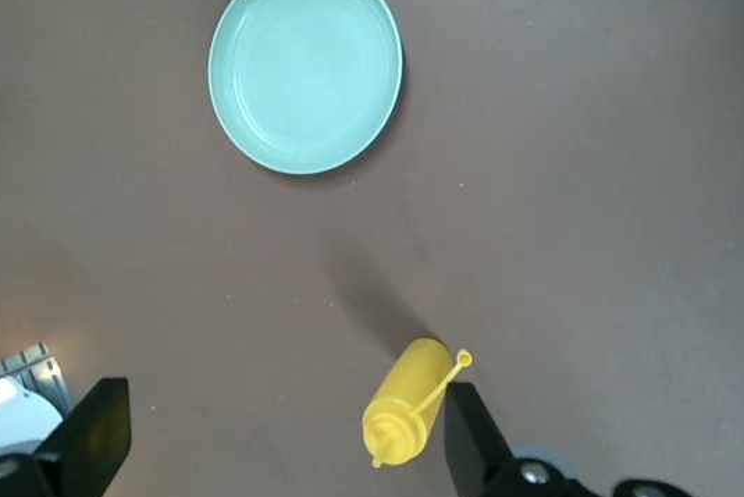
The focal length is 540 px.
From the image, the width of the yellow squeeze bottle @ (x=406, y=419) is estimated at two inches.
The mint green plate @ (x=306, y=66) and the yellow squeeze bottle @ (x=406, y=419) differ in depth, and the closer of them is the yellow squeeze bottle.
